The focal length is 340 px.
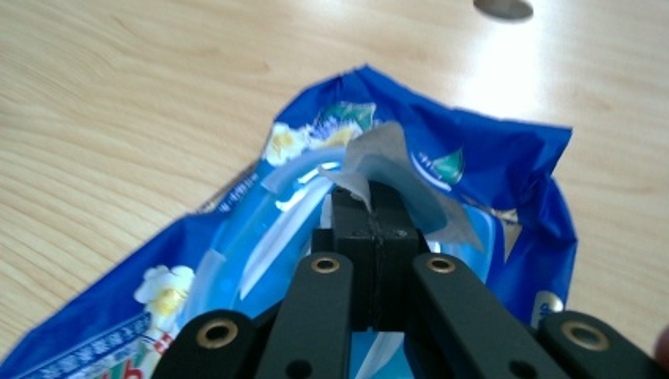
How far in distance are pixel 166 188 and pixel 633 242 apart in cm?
23.1

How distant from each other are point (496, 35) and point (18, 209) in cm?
32.1

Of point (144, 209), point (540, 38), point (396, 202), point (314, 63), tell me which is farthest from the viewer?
point (540, 38)

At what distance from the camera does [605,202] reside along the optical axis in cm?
17.6

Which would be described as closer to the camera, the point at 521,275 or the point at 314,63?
the point at 521,275

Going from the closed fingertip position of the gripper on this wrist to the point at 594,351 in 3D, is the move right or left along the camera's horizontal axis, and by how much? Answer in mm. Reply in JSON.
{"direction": "right", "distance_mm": 30}

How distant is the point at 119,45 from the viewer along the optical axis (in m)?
0.243

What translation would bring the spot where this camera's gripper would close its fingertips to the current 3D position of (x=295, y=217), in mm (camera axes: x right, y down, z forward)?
(-22, 3, 9)

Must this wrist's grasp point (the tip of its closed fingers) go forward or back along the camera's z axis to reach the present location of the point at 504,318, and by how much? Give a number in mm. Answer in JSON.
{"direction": "back", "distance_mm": 58}

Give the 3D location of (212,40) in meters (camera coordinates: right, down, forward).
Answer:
(-0.088, -0.108, 0.248)

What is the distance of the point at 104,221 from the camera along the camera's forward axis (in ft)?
0.531

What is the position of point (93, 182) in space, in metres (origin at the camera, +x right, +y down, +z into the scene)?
(-0.123, -0.004, 0.175)

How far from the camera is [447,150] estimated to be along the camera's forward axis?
0.174 m

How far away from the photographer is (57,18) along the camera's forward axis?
0.260 m

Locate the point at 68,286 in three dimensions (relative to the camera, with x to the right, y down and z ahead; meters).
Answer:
(-0.112, 0.041, 0.144)

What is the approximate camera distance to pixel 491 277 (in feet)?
0.484

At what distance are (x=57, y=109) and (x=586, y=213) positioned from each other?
0.301 meters

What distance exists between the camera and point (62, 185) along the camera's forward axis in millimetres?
173

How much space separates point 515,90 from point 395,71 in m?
0.080

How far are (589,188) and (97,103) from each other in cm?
28.7

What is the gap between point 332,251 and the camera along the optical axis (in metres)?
0.082

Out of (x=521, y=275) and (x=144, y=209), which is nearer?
(x=521, y=275)

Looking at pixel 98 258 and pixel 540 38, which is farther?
pixel 540 38

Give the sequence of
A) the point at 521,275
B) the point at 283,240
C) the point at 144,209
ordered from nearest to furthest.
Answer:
1. the point at 283,240
2. the point at 521,275
3. the point at 144,209

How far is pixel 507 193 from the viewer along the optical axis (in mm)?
165

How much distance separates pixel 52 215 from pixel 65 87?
10.0 cm

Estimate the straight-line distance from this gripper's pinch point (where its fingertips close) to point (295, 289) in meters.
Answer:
0.053
